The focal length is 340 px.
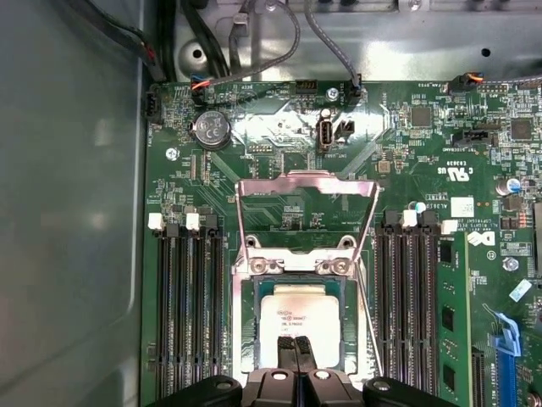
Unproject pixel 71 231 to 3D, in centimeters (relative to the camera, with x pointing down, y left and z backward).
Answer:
(0.9, 8.0, -13.3)

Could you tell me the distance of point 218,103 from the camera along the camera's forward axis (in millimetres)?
200

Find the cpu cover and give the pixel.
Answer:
(305, 178)

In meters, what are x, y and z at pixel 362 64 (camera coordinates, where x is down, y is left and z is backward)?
(-0.091, -0.059, -0.213)

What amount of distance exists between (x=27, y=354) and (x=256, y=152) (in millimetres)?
139

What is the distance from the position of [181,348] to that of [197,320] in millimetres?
18

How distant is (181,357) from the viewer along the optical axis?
18.9 centimetres

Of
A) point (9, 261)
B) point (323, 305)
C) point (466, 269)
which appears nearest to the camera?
point (9, 261)

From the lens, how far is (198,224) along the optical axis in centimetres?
17.9

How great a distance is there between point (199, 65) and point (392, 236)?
161 millimetres

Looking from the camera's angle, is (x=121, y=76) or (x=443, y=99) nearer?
(x=121, y=76)

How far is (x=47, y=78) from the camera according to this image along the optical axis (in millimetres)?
119

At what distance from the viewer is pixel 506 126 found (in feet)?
0.639

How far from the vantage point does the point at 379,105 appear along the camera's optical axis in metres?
0.198

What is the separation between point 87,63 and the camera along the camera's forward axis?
0.472ft

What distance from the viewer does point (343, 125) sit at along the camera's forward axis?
18.9cm

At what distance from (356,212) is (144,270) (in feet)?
0.416

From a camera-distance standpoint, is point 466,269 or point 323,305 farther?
point 323,305
